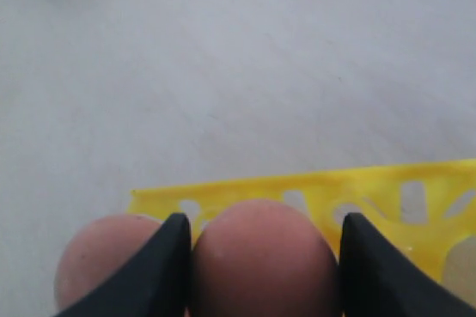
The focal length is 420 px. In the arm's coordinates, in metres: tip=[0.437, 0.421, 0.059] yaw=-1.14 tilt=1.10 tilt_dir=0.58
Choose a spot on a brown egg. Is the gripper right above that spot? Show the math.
Brown egg: pixel (263, 277)
Going straight down, the gripper lands at: (267, 242)
Offset right in the image ≈ 0.003 m
Offset up in the image ≈ -0.018 m
Image right, in the arm's axes = (cos(yaw), sin(yaw)) = (cos(-1.14), sin(-1.14)) = (0.418, -0.909)
Image up, in the arm's axes = (-sin(yaw), cos(yaw)) = (0.909, 0.418)
Move = offset right × image right + offset up × image up = 0.003 × (0.418, -0.909) + (-0.018) × (0.909, 0.418) = (-0.015, -0.010) m
New position = tip + move = (0.437, 0.421) + (-0.015, -0.010) = (0.422, 0.411) m
Distance to move = √((-0.015)² + (-0.010)²) = 0.018 m
Lined up (within 0.02 m)? 0.018 < 0.02, so yes
